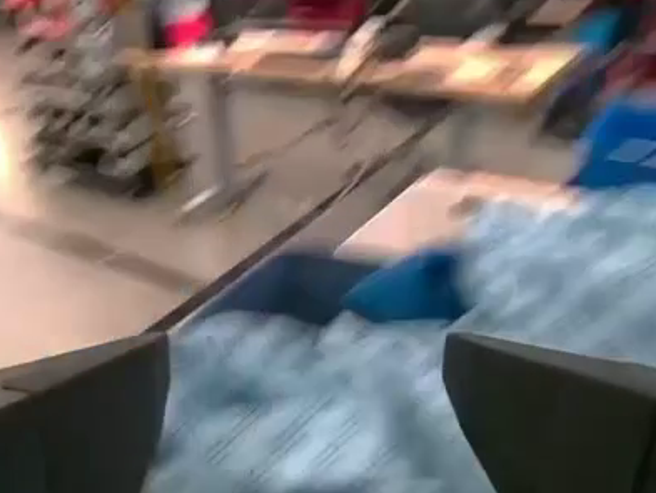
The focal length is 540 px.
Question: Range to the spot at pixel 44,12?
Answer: 8.5 ft

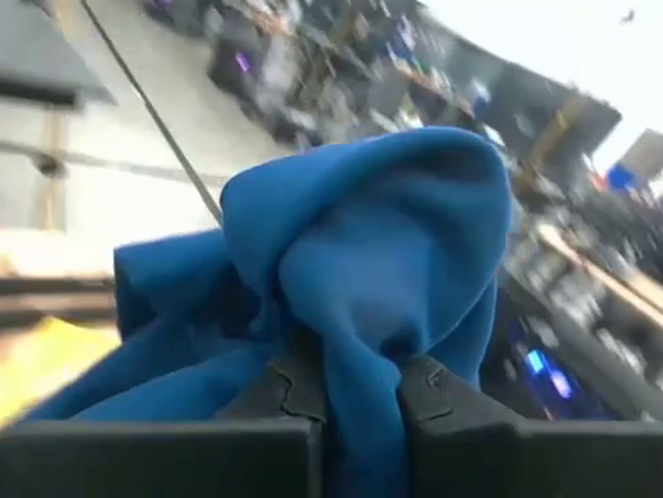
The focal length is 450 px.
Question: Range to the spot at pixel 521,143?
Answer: 10.0 ft

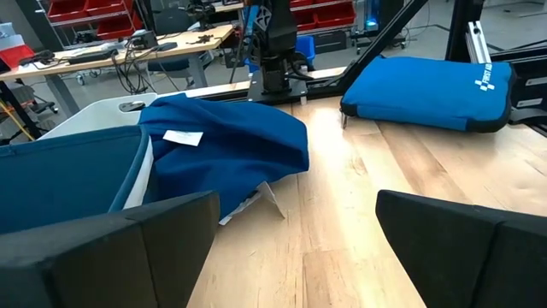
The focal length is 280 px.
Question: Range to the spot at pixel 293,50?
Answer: 1.8 ft

